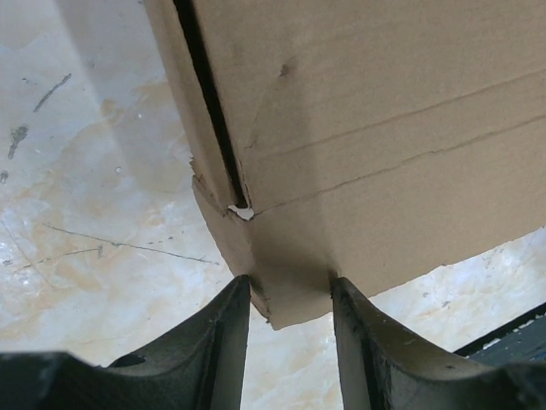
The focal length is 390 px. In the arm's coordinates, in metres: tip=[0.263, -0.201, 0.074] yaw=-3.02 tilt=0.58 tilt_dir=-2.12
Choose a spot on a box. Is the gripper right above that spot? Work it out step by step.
Box: pixel (417, 88)
Where the gripper would land: (295, 287)
Error right in the picture ≈ 0.039 m
Error up in the picture ≈ 0.072 m
Picture right, in the arm's axes = (cos(yaw), sin(yaw)) = (cos(-3.02), sin(-3.02)) = (-0.993, -0.121)
Picture up, in the arm's axes = (-sin(yaw), cos(yaw)) = (0.121, -0.993)
Move = error right × picture right + error up × picture up = 0.039 × (-0.993, -0.121) + 0.072 × (0.121, -0.993) = (-0.030, -0.076) m
New position = tip + move = (0.263, -0.201) + (-0.030, -0.076) = (0.233, -0.277) m
Distance to move = √((-0.030)² + (-0.076)²) = 0.082 m
Lined up (within 0.02 m)? 0.082 ≥ 0.02, so no
